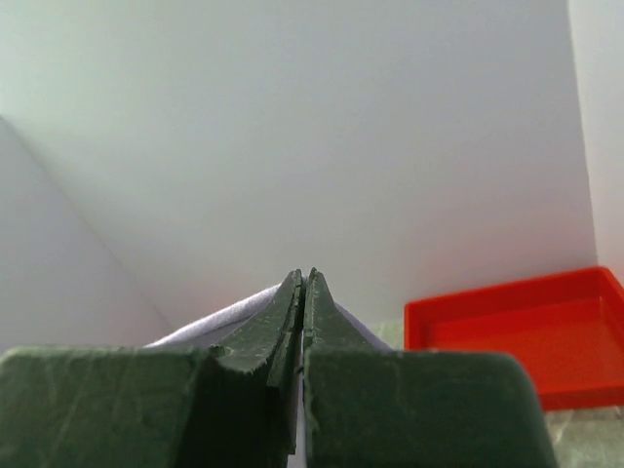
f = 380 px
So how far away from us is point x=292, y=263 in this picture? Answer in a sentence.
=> Looking through the camera, point x=292, y=263 is about 1008 mm away.
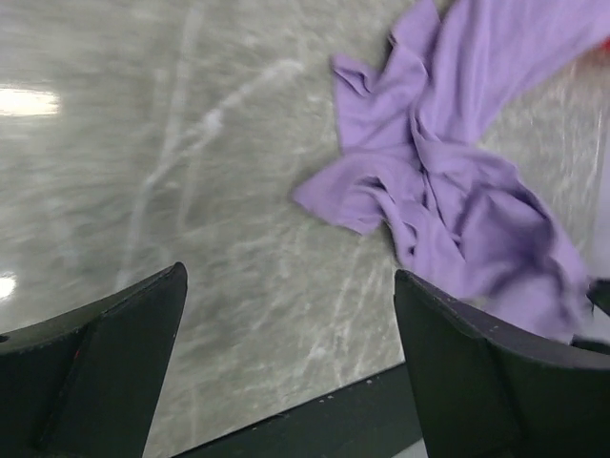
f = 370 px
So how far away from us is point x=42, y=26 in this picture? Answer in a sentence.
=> Looking through the camera, point x=42, y=26 is about 212 mm away.
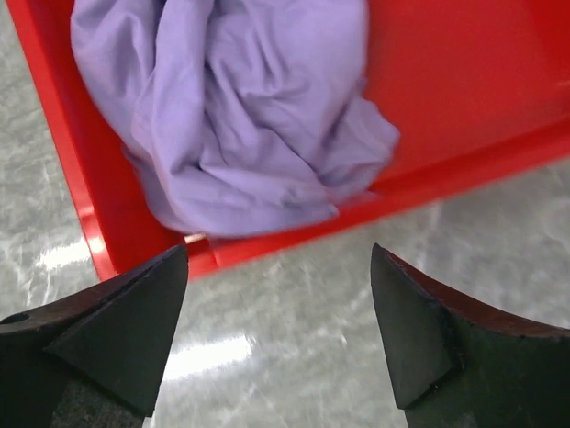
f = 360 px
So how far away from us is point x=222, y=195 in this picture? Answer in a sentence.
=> Looking through the camera, point x=222, y=195 is about 224 mm away.
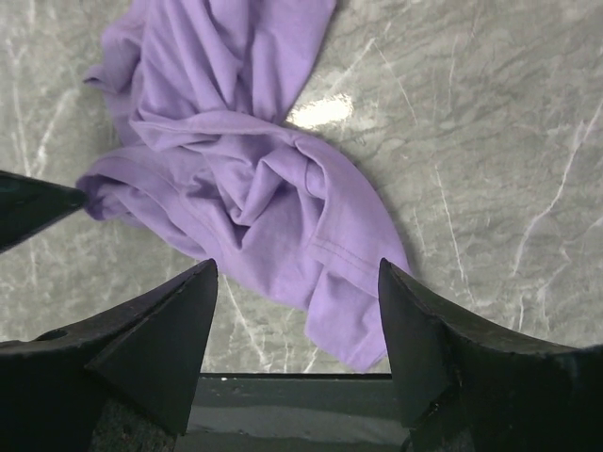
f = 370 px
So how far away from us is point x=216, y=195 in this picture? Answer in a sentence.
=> Looking through the camera, point x=216, y=195 is about 317 mm away.
